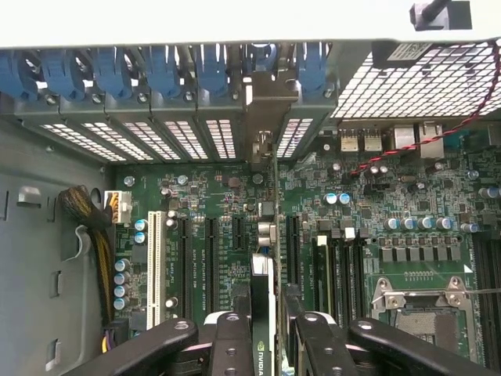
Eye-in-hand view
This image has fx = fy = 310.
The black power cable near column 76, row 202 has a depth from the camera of 170 mm.
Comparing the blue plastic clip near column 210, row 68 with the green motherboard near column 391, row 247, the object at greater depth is the green motherboard.
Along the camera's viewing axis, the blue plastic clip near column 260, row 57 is 125 mm out.
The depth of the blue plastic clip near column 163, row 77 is 124 mm.
